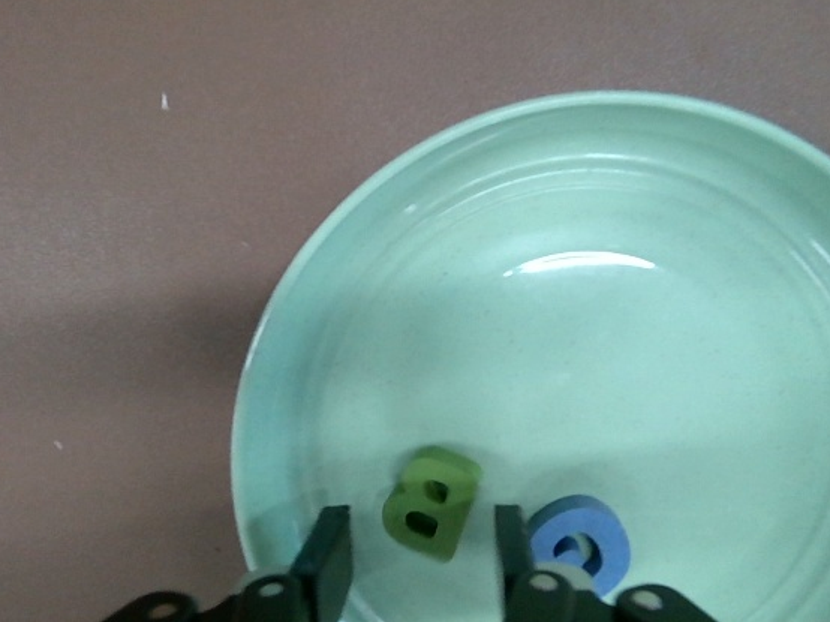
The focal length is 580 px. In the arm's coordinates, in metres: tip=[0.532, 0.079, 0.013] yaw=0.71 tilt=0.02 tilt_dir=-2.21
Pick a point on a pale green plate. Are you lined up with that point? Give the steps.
Pale green plate: at (629, 299)
Spot straight below the gripper: (422, 525)
Error right in the picture ≈ 0.061 m
Error up in the picture ≈ 0.065 m
Picture right, in the arm's axes = (cos(yaw), sin(yaw)) = (cos(0.71), sin(0.71)) = (0.758, 0.652)
Picture up, in the arm's axes = (-sin(yaw), cos(yaw)) = (-0.652, 0.758)
Move = error right * picture right + error up * picture up = 0.061 * (0.758, 0.652) + 0.065 * (-0.652, 0.758) = (0.004, 0.089) m
Target = tip + move = (0.532, 0.079) + (0.004, 0.089) = (0.536, 0.168) m
Distance to move = sqrt(0.004^2 + 0.089^2) = 0.089 m
Lined up (within 0.02 m)? 0.089 >= 0.02, so no
